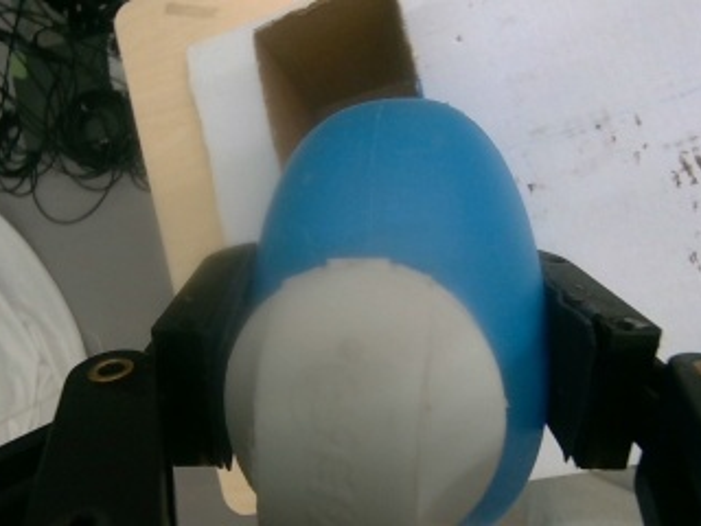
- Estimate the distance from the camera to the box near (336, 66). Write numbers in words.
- Three hundred ninety-three millimetres
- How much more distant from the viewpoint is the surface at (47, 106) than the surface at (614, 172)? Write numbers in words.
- Eight hundred fifty-seven millimetres
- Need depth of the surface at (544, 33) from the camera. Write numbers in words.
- Four hundred thirty millimetres
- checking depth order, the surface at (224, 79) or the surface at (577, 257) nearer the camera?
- The surface at (577, 257)
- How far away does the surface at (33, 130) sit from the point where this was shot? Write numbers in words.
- One thousand three hundred ten millimetres
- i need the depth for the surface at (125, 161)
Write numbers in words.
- One thousand two hundred sixty-five millimetres
